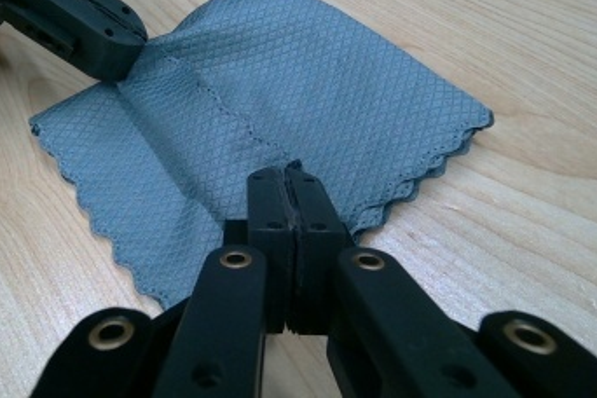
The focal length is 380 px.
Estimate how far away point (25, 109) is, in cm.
16.0
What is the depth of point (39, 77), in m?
0.17
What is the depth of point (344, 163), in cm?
11.0
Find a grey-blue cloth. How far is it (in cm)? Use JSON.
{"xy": [271, 86], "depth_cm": 13.1}
